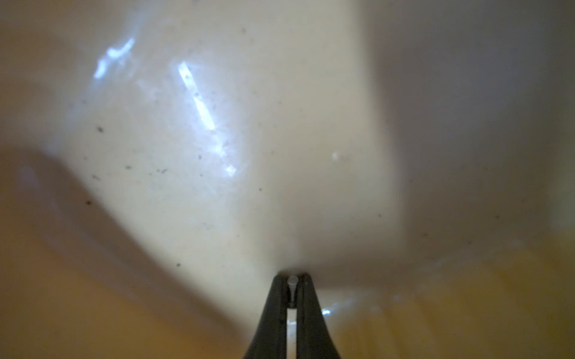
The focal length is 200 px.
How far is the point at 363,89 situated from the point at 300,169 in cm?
2.9

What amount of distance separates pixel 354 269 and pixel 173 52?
9.9 centimetres

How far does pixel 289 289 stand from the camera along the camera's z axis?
0.088m

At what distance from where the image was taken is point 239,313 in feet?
0.349

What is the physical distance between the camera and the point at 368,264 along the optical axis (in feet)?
0.292

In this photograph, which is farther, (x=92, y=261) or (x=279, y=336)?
(x=92, y=261)

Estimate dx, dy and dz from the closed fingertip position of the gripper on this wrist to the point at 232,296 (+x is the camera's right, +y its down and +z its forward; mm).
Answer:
(-28, 5, 5)

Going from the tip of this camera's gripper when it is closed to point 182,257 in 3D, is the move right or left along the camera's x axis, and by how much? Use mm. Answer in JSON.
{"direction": "left", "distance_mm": 47}

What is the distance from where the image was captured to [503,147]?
0.210 feet

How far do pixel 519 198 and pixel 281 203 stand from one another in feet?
0.283

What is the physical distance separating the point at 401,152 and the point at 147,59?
7.7 cm

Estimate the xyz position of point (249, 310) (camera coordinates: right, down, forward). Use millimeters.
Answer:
(-20, 66, 105)

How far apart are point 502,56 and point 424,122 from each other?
0.022 metres

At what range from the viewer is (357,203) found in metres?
0.075

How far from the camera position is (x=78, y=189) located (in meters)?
0.073

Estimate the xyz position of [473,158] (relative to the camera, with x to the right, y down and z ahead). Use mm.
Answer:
(61, -5, 66)

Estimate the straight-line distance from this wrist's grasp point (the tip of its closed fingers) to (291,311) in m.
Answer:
0.014

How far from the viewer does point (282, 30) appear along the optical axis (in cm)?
4.9

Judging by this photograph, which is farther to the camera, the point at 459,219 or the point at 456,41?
the point at 459,219

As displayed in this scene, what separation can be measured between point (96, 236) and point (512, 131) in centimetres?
15.5

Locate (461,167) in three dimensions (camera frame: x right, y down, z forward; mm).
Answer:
(59, -3, 68)

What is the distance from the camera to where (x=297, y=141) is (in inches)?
2.49

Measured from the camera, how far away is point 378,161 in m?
0.067

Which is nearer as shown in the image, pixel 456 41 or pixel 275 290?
pixel 456 41
